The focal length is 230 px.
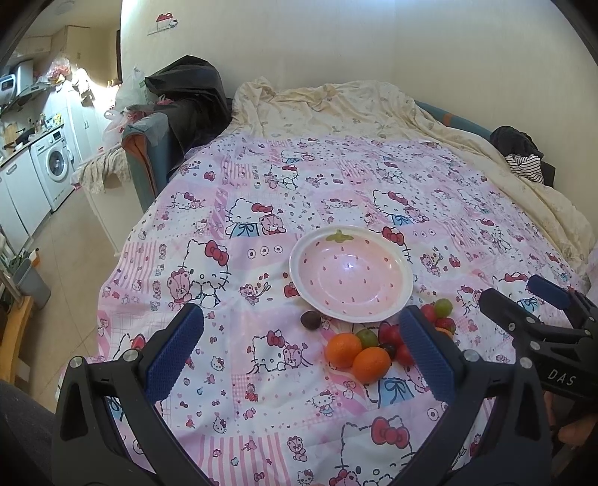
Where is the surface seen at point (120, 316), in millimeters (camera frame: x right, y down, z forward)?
(-249, 105, 232)

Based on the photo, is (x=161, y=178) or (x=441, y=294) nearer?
(x=441, y=294)

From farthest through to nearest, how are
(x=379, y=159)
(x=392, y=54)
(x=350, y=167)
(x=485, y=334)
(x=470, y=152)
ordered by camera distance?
(x=392, y=54) > (x=470, y=152) > (x=379, y=159) > (x=350, y=167) > (x=485, y=334)

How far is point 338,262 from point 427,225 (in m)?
0.231

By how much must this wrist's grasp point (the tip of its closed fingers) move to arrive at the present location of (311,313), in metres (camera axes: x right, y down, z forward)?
(0.014, 0.058, 0.152)

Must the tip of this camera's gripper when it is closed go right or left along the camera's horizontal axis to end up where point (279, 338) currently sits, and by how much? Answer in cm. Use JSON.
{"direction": "left", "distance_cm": 2.5}

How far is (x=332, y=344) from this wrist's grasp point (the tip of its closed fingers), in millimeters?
150

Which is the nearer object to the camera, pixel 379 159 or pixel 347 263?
pixel 347 263

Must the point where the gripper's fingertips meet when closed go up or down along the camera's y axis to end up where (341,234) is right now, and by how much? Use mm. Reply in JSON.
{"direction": "up", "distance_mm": 45}

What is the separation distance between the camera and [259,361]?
0.241 m

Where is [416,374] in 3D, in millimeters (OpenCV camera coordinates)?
(146, 169, 228)

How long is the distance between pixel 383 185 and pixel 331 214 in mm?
214

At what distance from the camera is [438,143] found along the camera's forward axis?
0.919 meters

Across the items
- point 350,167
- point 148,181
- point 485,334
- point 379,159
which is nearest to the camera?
point 485,334

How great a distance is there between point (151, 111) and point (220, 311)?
67.8 centimetres

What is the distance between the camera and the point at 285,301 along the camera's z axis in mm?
309

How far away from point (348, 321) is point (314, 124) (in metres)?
1.044

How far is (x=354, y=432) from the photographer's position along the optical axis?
0.546ft

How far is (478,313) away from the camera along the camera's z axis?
0.279m

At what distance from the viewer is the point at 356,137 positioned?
935 mm

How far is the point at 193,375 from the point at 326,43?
1.852 metres

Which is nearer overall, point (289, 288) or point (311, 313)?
point (311, 313)

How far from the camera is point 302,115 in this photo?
1158 mm

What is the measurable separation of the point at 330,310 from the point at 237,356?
0.136m

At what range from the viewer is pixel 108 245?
769 millimetres

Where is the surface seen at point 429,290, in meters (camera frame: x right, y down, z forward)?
(0.211, 0.081, 0.327)

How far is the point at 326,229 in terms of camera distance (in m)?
0.415
